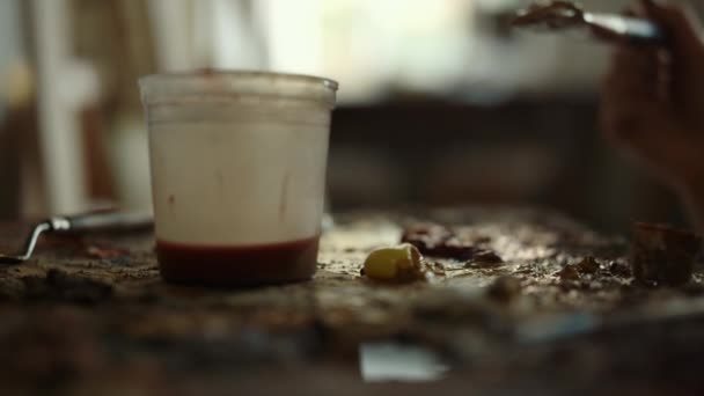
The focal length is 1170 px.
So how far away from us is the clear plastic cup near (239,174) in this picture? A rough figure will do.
Approximately 58 cm.
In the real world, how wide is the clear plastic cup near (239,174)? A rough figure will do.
The clear plastic cup near (239,174): about 11 cm.
